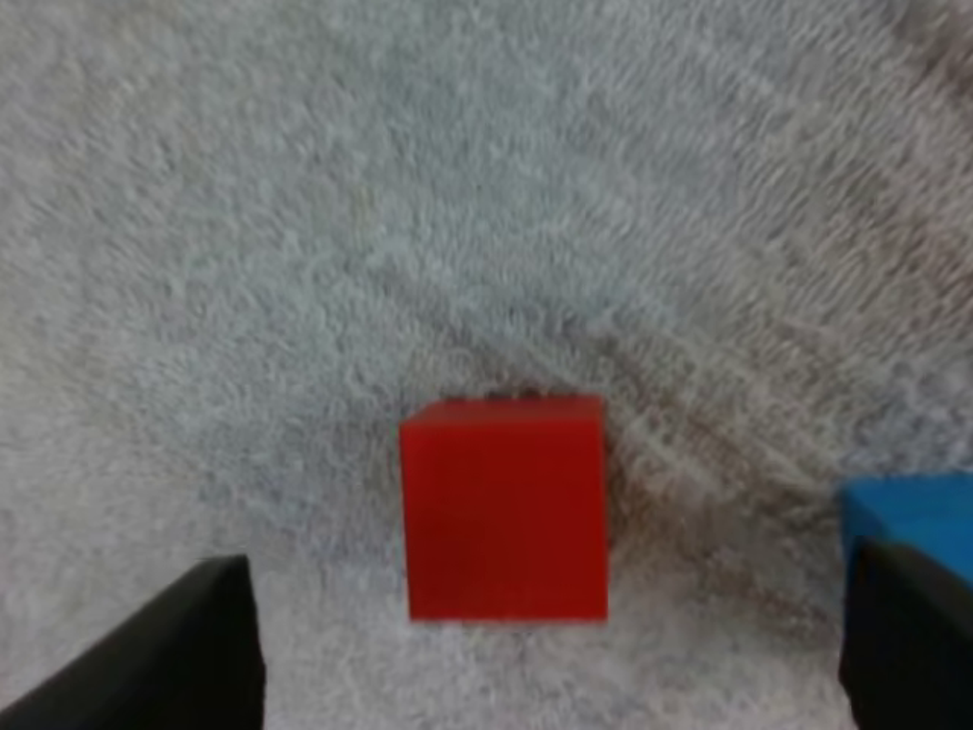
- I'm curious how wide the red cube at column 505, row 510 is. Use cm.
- 3.8 cm
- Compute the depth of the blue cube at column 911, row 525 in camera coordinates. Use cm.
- 17.7 cm
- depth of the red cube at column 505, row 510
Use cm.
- 17.0 cm
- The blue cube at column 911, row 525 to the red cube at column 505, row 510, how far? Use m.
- 0.078 m
